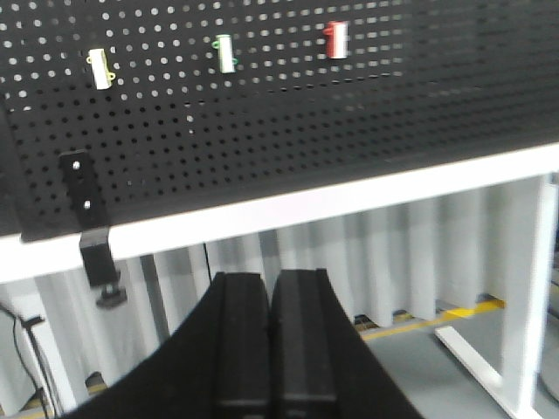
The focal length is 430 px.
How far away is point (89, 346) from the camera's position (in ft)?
4.437

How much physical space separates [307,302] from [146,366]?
0.040 metres

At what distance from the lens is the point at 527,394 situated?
1122 mm

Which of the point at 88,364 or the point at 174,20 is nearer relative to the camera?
the point at 174,20

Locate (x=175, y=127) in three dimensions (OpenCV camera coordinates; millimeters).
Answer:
(-107, -72, 486)

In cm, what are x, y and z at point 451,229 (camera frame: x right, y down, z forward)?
(63.2, 13.3, 151.3)

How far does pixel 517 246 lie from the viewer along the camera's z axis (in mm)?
1024

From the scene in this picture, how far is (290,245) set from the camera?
4.391 feet

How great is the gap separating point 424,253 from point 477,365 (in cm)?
36.7

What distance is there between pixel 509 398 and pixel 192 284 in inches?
36.86

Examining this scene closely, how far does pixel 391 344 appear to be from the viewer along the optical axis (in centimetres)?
148.4

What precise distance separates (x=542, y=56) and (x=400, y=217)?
924 mm

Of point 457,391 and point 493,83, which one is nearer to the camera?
point 493,83

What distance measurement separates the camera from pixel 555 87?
591 millimetres

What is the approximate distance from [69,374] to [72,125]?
57.4 centimetres

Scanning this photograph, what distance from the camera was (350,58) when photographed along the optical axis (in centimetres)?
50.6

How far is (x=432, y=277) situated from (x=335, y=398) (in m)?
1.545

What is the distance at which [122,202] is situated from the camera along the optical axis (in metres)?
0.501

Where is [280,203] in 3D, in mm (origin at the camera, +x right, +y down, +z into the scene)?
(14, 16, 537)

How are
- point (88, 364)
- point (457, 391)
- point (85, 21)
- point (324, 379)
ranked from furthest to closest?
point (88, 364) → point (457, 391) → point (85, 21) → point (324, 379)

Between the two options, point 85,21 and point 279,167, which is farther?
point 279,167

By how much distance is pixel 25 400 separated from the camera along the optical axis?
135.2cm

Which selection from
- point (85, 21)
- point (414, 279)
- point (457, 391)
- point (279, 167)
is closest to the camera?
point (85, 21)
